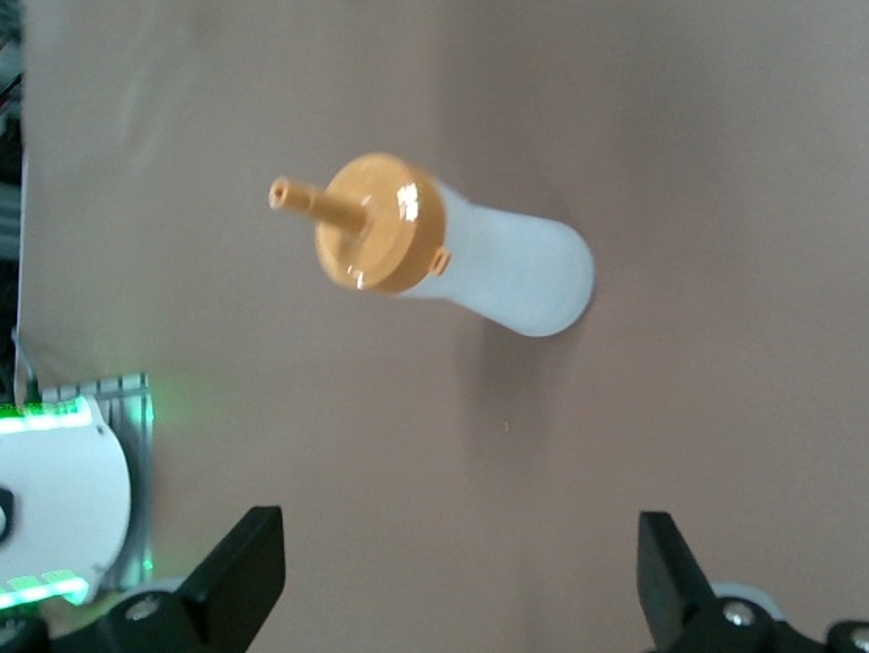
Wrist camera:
viewer distance to the bottle near (x=399, y=233) - 218 millimeters
required lateral move for the bottle near (x=399, y=233) - left
in-hand camera vertical offset from the gripper axis to the bottle near (x=399, y=233) - 78 millimeters up
